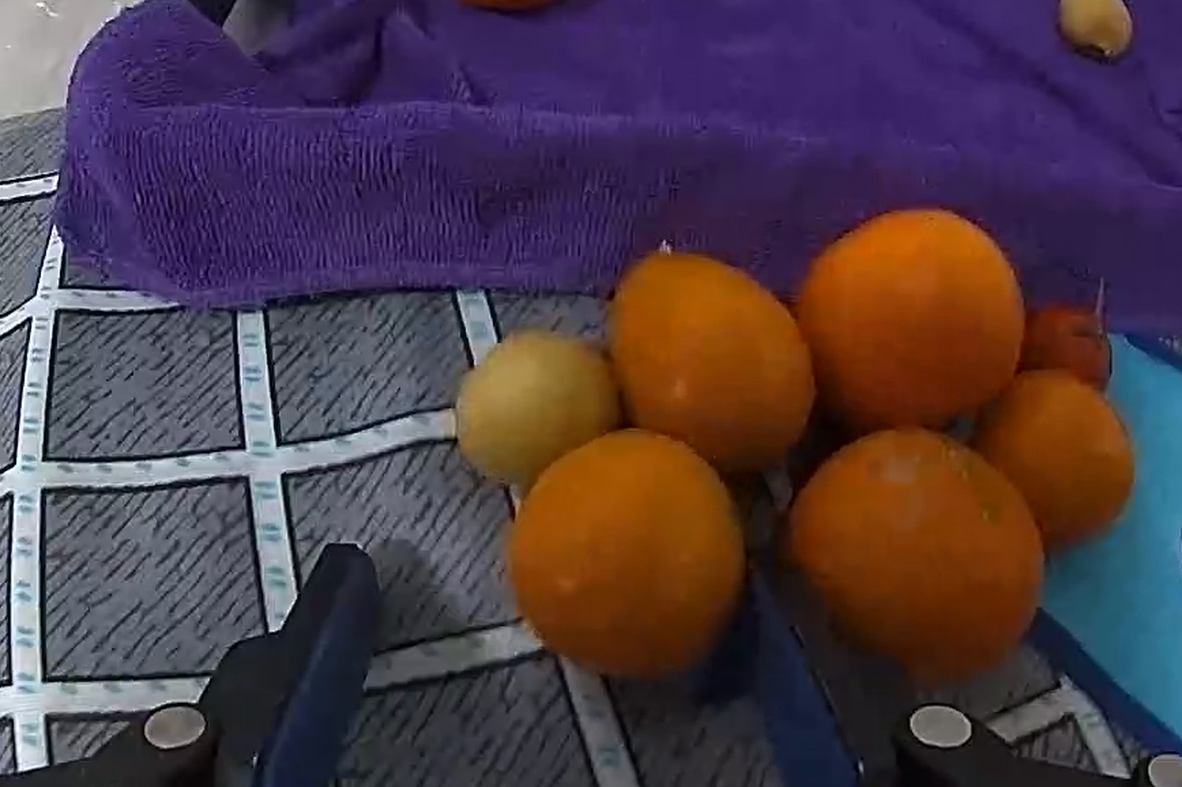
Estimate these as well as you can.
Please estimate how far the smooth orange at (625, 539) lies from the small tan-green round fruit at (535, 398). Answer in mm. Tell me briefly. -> Best guess: 28 mm.
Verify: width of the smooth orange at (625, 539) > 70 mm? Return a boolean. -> False
